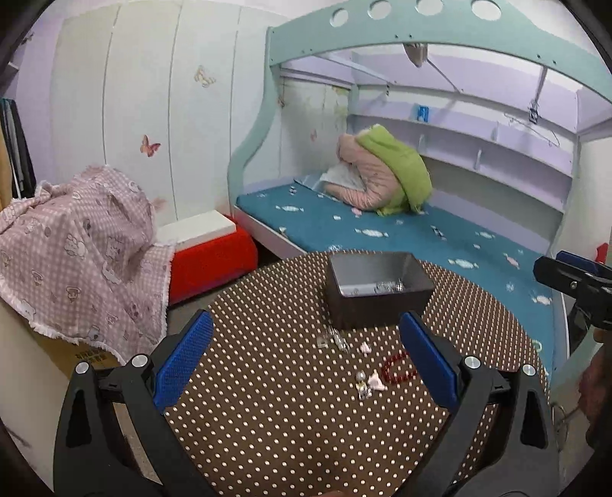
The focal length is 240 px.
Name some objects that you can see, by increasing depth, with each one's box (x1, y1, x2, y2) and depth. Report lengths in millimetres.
1. small charm pendant: [356, 381, 372, 401]; 222 mm
2. red bead bracelet: [381, 351, 417, 385]; 235 mm
3. small charm pendant: [316, 336, 329, 349]; 288 mm
4. dark gray storage box: [326, 252, 435, 330]; 378 mm
5. silver hair clip: [374, 281, 404, 294]; 382 mm
6. red storage ottoman: [169, 225, 258, 305]; 1151 mm
7. green blanket: [356, 124, 432, 215]; 1305 mm
8. pink blanket: [325, 134, 401, 211]; 1321 mm
9. blue small box: [417, 106, 429, 123]; 1364 mm

